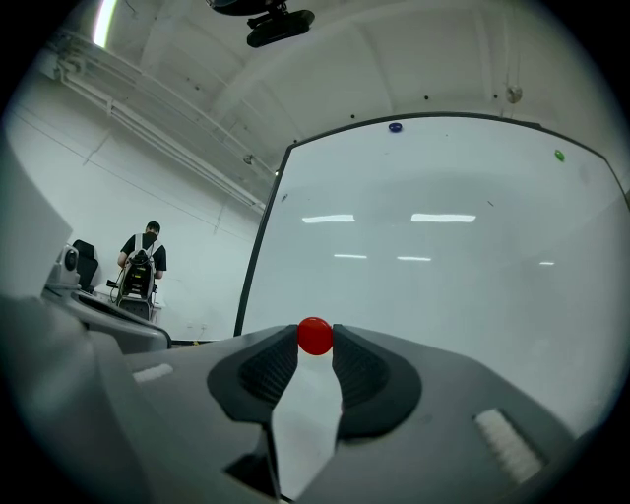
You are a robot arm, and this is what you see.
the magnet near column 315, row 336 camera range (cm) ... 10.8
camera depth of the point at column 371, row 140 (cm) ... 25.7
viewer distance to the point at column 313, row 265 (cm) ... 23.0
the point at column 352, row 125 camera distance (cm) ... 29.7
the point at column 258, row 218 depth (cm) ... 309.4
